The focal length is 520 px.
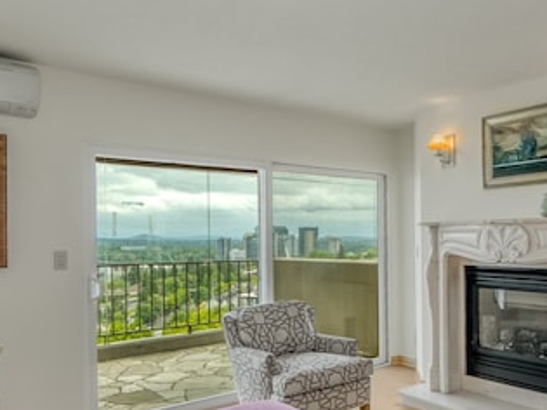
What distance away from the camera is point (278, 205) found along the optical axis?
4.56 meters

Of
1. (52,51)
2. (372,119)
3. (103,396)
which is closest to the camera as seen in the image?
(52,51)

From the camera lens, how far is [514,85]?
12.6ft

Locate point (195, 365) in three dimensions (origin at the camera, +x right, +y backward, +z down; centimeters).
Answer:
(-64, -423, 133)

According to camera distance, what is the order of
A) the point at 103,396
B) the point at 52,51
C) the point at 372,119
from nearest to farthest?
the point at 52,51, the point at 103,396, the point at 372,119

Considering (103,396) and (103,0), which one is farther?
(103,396)

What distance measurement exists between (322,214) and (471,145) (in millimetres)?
1468

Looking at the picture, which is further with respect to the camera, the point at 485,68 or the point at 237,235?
the point at 237,235

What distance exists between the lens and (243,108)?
433 centimetres

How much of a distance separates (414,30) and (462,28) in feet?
0.85

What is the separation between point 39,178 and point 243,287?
1.77m

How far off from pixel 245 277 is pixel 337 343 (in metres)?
1.02

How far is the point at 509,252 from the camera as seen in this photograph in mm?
3540

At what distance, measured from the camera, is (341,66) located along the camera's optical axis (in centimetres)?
344

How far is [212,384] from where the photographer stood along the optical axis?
418 centimetres

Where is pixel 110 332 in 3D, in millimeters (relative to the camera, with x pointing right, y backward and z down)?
(-1200, -3847, 952)

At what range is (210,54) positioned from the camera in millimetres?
3251

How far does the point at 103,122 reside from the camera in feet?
12.2

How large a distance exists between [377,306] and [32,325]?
3.20 metres

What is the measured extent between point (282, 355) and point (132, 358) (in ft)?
3.91

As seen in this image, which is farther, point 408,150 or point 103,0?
point 408,150

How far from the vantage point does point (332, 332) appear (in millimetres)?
4942

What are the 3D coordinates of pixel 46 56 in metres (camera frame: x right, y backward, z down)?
(-1.37, -3.33, -0.89)
